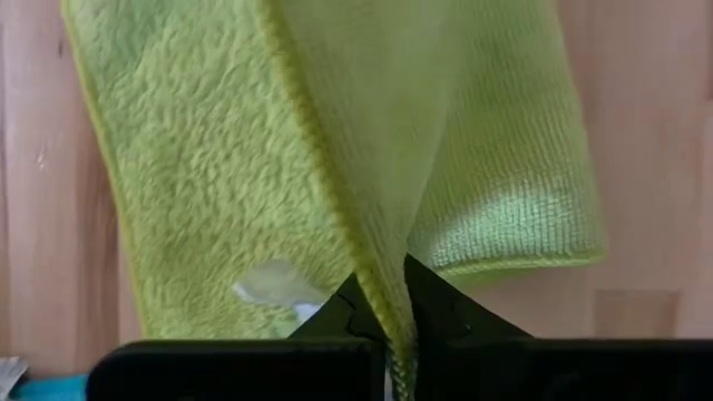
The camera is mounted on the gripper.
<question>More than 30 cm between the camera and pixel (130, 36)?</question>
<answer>nope</answer>
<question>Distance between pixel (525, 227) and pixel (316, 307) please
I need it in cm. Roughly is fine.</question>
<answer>The vector from pixel (525, 227) to pixel (316, 307) has a length of 8 cm.</answer>
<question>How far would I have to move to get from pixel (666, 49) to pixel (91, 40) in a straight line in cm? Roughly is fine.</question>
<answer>Going straight from pixel (666, 49) to pixel (91, 40) covers 21 cm.</answer>
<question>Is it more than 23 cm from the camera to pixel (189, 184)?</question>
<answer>nope</answer>
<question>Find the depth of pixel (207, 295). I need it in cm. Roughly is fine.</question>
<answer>Along the camera's viewing axis, pixel (207, 295) is 13 cm out.</answer>
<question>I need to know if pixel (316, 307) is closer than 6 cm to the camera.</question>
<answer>nope</answer>
